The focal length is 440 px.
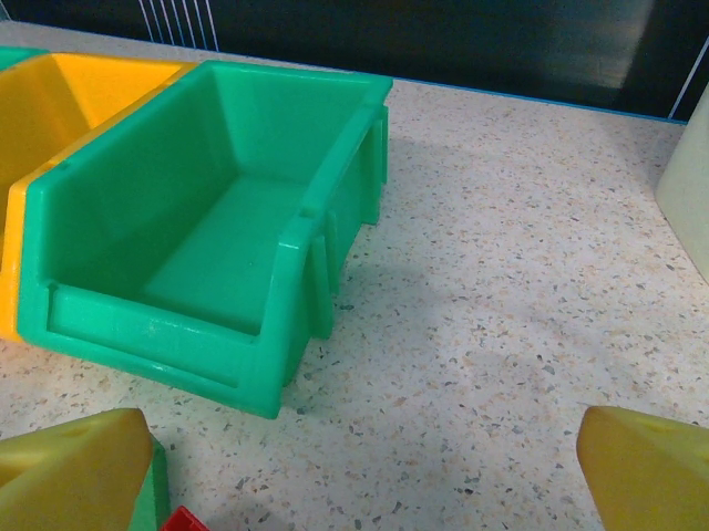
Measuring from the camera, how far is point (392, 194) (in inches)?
11.74

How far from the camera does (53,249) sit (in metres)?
0.18

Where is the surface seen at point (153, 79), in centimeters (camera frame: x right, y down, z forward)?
(-12.9, -12.2, 27.4)

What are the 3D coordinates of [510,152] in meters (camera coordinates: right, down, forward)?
(0.118, -0.090, 0.330)

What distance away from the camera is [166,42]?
1.869 ft

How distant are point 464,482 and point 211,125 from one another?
238 millimetres

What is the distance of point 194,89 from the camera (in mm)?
247

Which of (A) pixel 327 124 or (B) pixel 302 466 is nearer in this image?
(B) pixel 302 466

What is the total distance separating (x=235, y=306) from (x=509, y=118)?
0.920ft

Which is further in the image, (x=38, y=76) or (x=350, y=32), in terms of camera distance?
(x=350, y=32)

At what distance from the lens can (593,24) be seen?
0.36m

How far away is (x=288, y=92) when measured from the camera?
0.25 metres

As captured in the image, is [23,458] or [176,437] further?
[176,437]

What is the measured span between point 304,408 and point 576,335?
0.443 ft

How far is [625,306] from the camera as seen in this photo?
22.1cm

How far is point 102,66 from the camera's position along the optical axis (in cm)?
27.8

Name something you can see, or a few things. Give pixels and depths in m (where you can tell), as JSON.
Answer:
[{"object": "green lego", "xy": [155, 487], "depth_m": 0.156}, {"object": "red lego", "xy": [182, 521]}]

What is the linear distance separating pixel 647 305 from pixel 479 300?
0.09m
